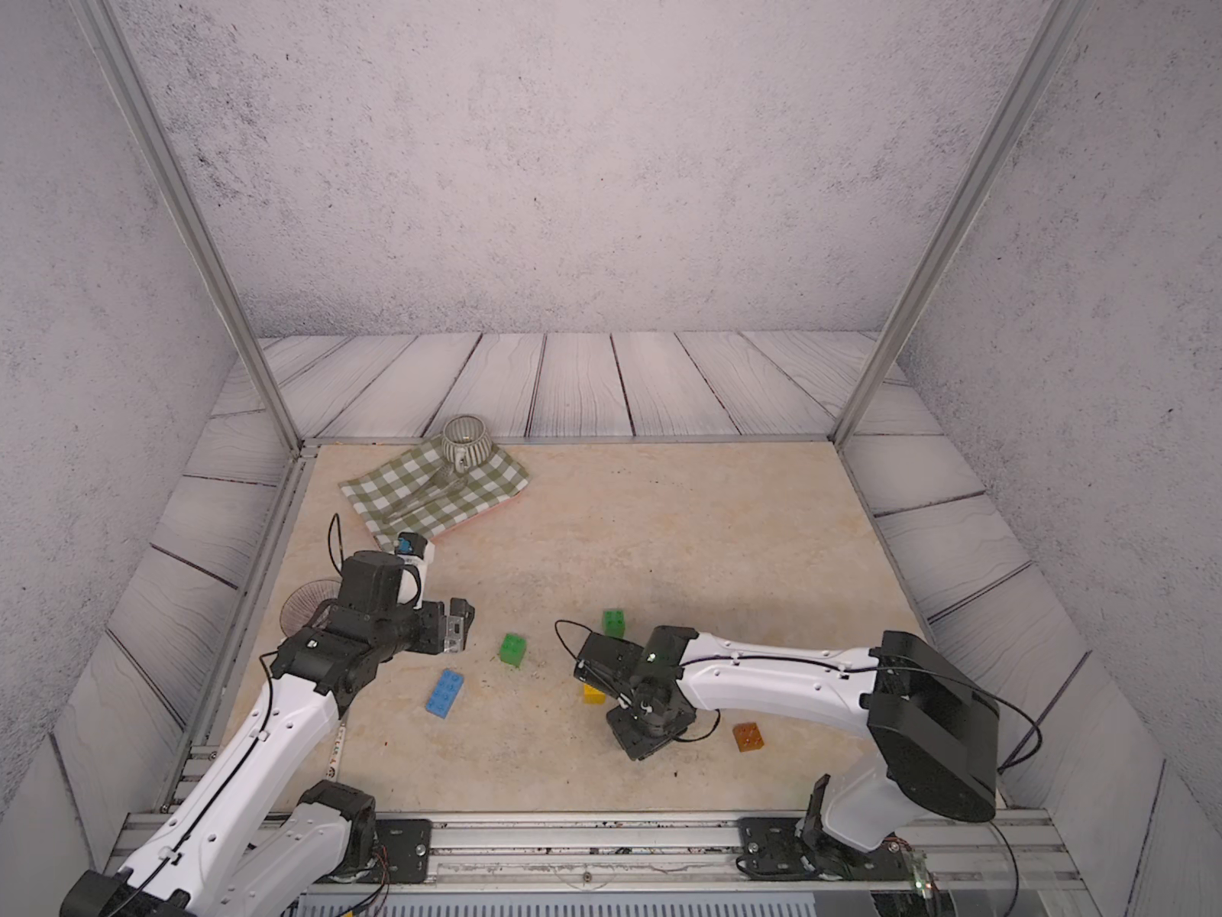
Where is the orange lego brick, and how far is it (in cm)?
(747, 736), 82.7 cm
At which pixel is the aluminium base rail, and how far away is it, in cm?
(987, 863), 74.2 cm
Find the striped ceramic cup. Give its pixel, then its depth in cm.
(467, 444), 113.1 cm
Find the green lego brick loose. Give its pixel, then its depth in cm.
(512, 647), 90.0 cm
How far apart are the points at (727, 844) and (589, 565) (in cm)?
45.9
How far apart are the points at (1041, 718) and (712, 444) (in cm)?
68.0
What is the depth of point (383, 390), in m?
1.176
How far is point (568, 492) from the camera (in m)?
1.150
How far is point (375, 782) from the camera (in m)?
0.812
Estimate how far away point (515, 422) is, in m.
1.245
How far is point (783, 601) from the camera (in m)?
0.988
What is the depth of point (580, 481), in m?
1.175
